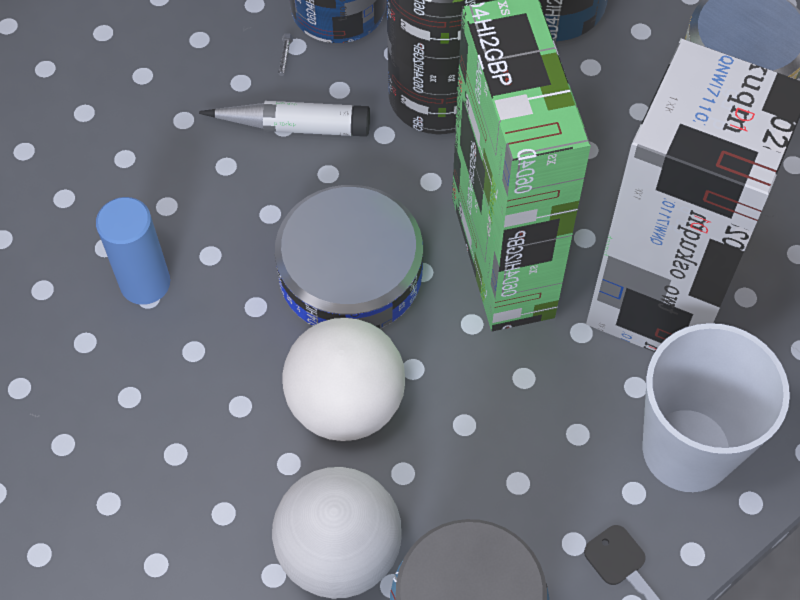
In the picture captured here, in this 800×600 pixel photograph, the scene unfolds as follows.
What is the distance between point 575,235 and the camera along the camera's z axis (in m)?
0.843

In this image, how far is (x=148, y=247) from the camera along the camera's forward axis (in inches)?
30.44

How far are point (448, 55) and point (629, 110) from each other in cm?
14.6

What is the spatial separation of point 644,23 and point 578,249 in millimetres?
177

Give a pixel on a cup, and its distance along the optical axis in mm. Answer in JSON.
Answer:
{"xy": [710, 404], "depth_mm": 774}

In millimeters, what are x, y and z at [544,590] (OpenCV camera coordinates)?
(63, 126, 608)

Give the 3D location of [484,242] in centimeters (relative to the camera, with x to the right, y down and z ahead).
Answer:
(4.7, -3.2, 77.2)

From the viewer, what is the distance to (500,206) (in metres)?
0.704

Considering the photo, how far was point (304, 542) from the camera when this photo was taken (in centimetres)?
69.3

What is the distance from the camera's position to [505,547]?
616 mm

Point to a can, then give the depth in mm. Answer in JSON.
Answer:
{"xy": [349, 256], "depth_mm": 796}

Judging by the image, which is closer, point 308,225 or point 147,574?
point 147,574

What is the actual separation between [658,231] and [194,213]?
296mm

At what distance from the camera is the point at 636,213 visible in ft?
2.278

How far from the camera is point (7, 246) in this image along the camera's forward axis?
2.759ft

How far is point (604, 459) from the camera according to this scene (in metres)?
0.776

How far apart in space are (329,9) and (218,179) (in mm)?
127

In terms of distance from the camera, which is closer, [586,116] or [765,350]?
[765,350]

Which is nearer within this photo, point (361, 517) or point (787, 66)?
point (361, 517)
